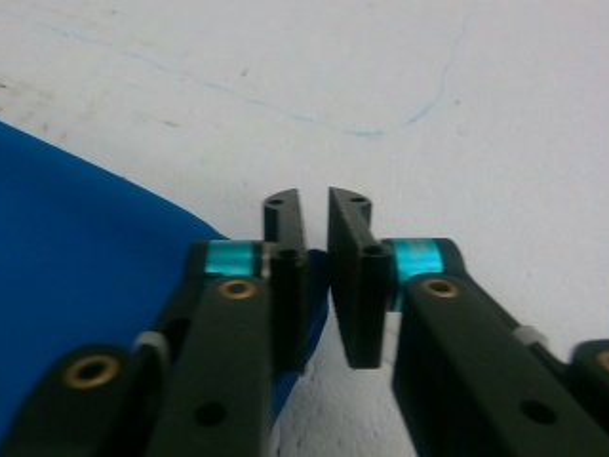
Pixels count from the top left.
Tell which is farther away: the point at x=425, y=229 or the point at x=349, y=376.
I'd go with the point at x=425, y=229.
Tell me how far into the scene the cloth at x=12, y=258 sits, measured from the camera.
That's 12.2 centimeters.
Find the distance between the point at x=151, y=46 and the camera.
Somewhere near 17.6 centimeters.
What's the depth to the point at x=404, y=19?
Maybe 19.4 centimeters.
